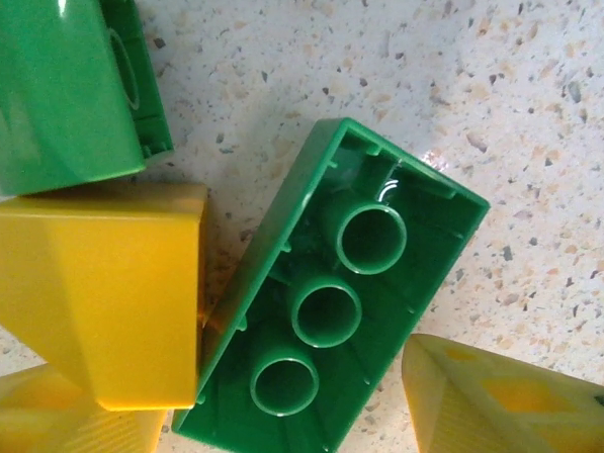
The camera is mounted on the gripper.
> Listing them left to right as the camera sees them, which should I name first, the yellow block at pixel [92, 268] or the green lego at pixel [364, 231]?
The yellow block.
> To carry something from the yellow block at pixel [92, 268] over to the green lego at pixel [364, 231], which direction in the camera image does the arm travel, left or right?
Right.
